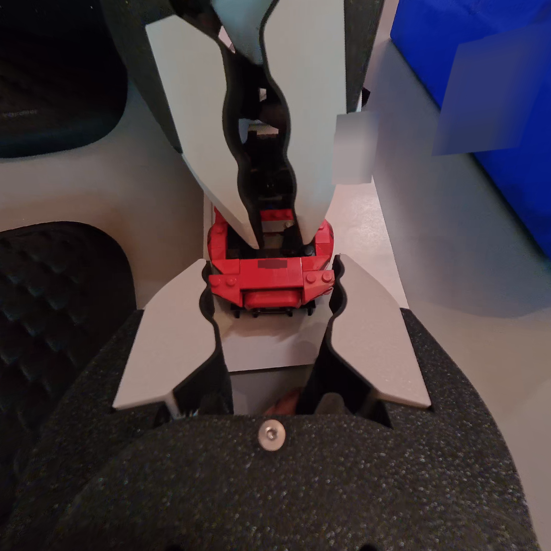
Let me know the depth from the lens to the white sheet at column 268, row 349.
Around 0.138 metres
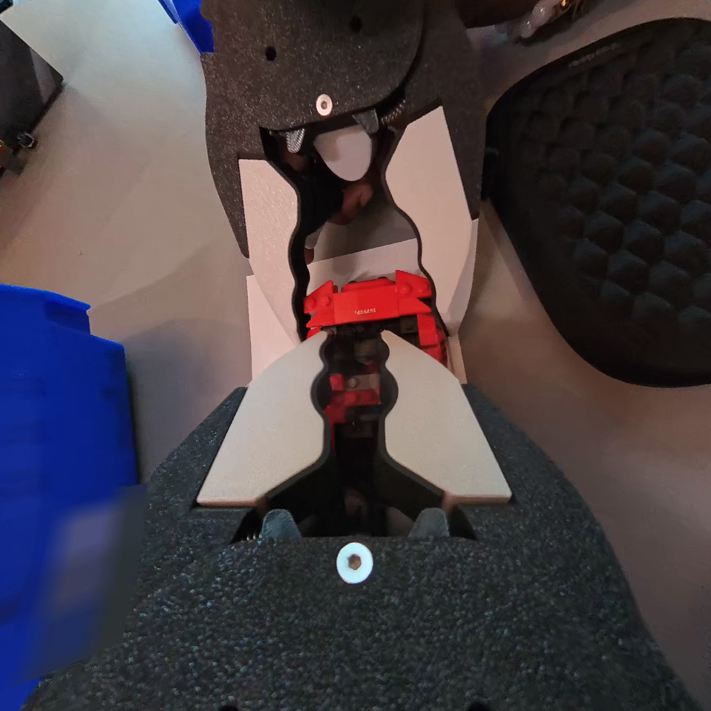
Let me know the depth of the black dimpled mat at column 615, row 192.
Around 0.142 metres
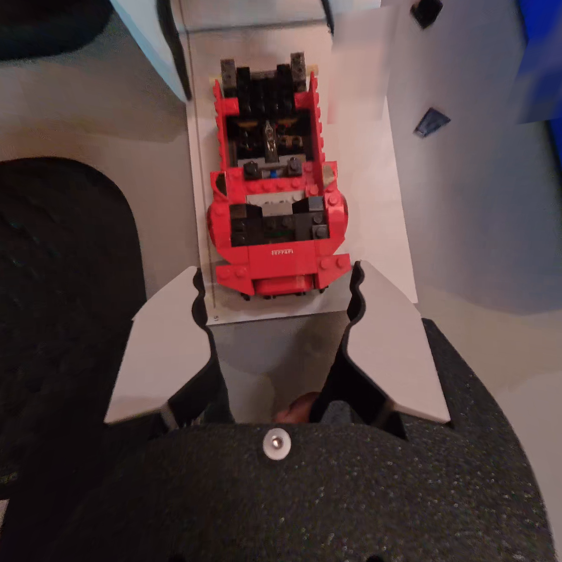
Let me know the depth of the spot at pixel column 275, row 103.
Around 0.136 metres
